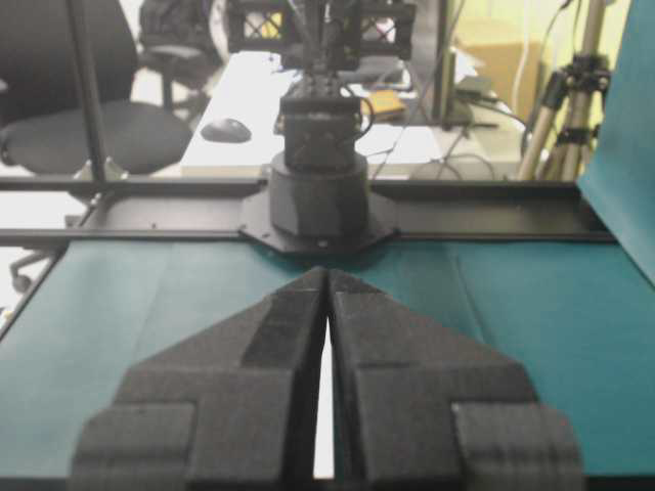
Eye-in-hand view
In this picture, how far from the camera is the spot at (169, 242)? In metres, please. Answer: 0.811 metres
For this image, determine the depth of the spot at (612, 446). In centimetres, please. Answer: 51.8 centimetres
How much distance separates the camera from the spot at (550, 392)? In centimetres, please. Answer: 57.3 centimetres
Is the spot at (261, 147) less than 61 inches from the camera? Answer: yes
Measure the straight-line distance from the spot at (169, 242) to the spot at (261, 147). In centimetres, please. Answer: 37.1 centimetres
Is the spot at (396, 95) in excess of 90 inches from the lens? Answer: no
